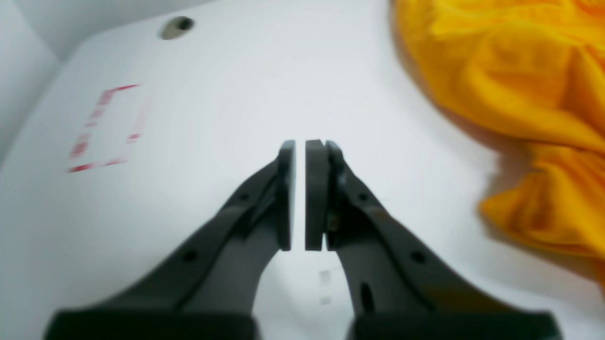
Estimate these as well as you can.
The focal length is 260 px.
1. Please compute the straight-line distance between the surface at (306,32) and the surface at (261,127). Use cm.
18.1
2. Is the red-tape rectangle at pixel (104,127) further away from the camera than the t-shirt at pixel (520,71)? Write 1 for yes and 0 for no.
1
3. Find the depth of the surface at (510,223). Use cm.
17.8
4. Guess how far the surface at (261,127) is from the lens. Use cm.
29.1
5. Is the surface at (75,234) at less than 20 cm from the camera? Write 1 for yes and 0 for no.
0
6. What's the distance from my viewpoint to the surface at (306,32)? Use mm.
373
